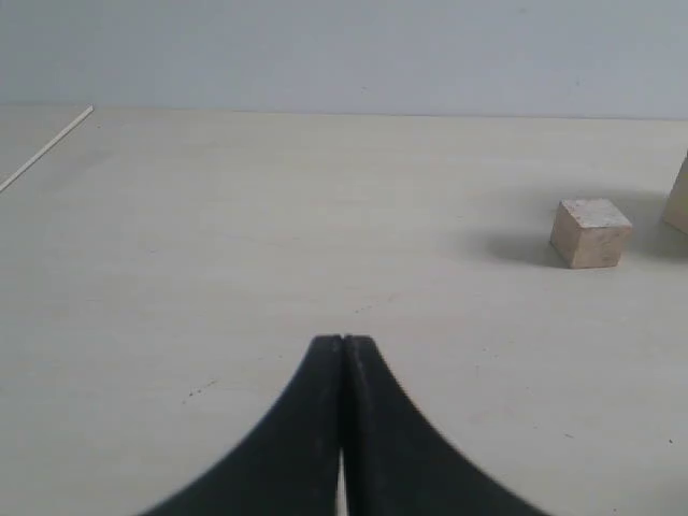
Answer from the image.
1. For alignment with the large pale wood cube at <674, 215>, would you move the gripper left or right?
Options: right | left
right
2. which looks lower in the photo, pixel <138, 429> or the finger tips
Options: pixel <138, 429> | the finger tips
pixel <138, 429>
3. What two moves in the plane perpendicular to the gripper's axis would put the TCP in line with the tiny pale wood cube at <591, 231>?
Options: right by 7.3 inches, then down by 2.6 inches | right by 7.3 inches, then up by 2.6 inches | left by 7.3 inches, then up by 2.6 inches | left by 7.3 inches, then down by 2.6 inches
right by 7.3 inches, then down by 2.6 inches
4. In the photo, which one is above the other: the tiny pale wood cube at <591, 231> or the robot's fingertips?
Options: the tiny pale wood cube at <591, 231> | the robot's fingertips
the tiny pale wood cube at <591, 231>
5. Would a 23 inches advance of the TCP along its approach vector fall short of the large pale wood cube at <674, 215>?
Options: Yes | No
No
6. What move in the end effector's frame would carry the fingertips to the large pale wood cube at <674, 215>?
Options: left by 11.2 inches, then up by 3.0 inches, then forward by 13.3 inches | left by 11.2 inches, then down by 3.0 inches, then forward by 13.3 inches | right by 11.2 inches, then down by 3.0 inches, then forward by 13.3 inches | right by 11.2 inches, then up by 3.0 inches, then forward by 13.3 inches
right by 11.2 inches, then down by 3.0 inches, then forward by 13.3 inches
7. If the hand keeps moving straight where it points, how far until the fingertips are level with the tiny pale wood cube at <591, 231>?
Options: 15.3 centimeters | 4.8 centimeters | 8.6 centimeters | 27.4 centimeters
27.4 centimeters
